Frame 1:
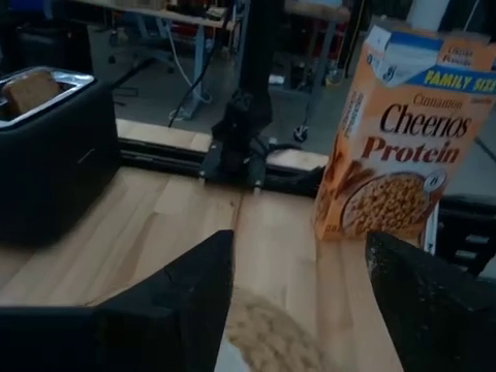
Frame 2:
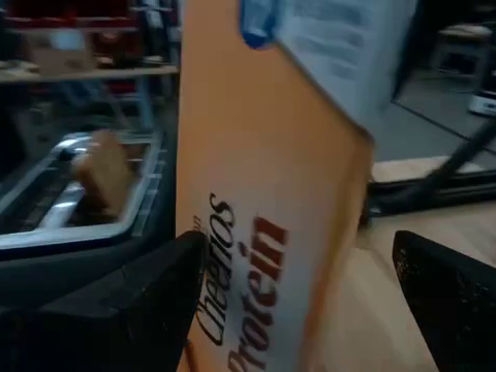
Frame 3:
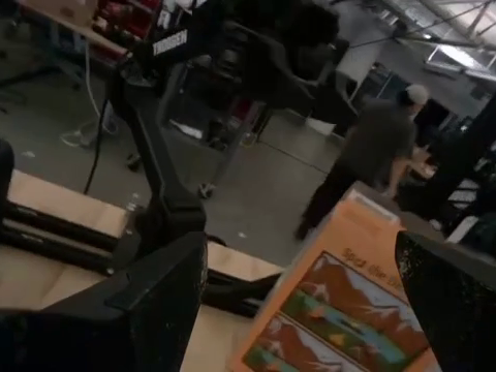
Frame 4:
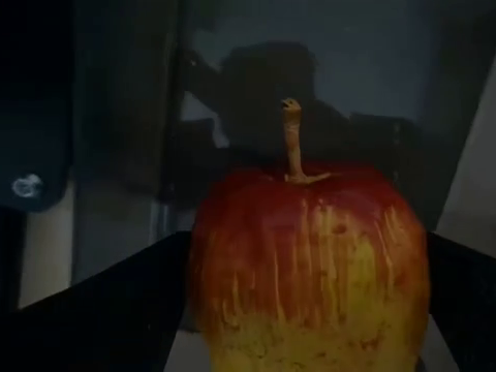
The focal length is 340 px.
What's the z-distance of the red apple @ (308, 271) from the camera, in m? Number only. 0.076
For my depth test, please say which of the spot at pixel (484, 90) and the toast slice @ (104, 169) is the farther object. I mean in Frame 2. spot at pixel (484, 90)
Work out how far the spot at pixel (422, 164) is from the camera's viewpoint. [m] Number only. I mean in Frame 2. 0.658
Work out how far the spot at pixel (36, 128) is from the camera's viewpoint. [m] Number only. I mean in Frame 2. 3.266
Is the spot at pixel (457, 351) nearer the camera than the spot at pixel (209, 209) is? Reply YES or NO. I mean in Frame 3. YES
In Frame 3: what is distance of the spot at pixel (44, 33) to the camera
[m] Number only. 3.300
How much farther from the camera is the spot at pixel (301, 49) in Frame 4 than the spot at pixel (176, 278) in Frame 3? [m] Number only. 0.044
